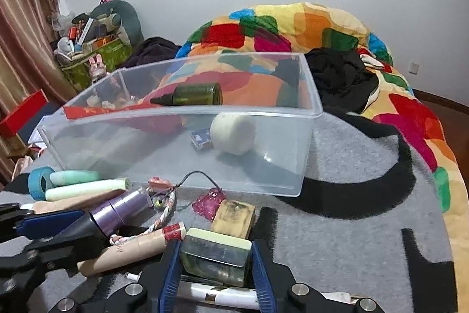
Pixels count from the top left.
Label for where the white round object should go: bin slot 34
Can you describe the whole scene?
A robot gripper with blue and black parts reaches toward a pile of small objects on a grey and black blanket. A clear plastic bin holding a few things sits behind the pile. A brightly coloured cover and some dark fabric are further back, with a curtain on the left.
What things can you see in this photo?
There is a clear plastic bin with a few items in it, a pile of tubes and small objects, a gripper, a grey and black blanket, and a colourful patterned cover.
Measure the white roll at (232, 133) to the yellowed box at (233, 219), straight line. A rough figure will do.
5 cm.
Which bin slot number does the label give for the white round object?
The label gives bin slot 34.
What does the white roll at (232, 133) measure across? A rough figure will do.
3 cm.
